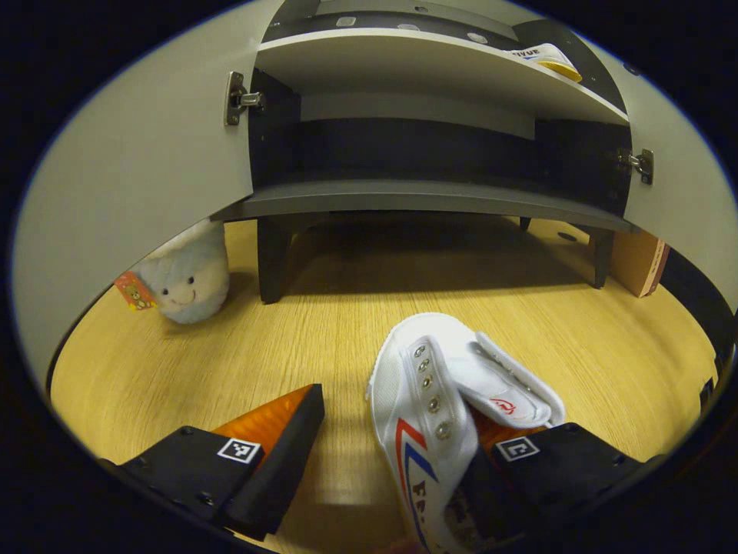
(1) does the point at (490, 456) sit closer to the lens than the point at (405, 114) does
Answer in JSON.
Solution: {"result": true}
(2) How much farther away does the point at (358, 100) sit than the point at (400, 453) in centimeters? Answer in JSON.
Solution: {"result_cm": 24.3}
(3) In this picture, how far from the camera is the point at (265, 377) in centimeters? Answer in JSON.
Solution: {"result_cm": 17.7}
(4) Where along the depth axis is the point at (395, 256), counting from the camera in centimeters? Answer in JSON.
Solution: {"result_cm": 34.5}
(5) How far away from the viewer does the point at (197, 410) sit in centimeters? Answer in JSON.
Solution: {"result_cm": 13.8}
